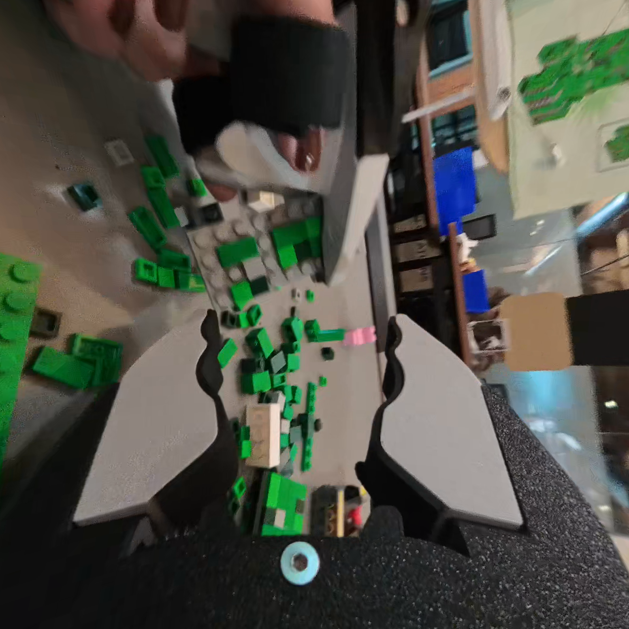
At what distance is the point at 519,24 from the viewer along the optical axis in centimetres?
32.5

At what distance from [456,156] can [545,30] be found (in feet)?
5.47

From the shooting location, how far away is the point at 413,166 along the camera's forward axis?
68.34 inches

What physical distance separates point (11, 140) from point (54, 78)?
0.098 feet

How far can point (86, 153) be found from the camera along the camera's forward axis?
11.5 cm

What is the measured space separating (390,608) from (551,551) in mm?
31

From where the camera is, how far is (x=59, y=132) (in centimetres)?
10.7

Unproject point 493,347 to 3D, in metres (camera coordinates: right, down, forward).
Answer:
(0.839, 0.166, 1.559)

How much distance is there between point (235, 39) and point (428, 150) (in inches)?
70.28

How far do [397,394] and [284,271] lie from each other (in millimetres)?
77

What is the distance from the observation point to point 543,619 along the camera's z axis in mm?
45

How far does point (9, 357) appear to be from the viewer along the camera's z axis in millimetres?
78

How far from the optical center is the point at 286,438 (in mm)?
192

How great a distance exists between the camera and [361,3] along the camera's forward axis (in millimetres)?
100

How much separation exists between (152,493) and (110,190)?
110mm

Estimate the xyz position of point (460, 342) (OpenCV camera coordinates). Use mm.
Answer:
(703, 147, 1596)

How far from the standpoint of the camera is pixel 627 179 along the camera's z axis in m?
0.36

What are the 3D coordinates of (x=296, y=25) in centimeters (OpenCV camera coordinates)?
(-0.5, -7.2, 8.8)
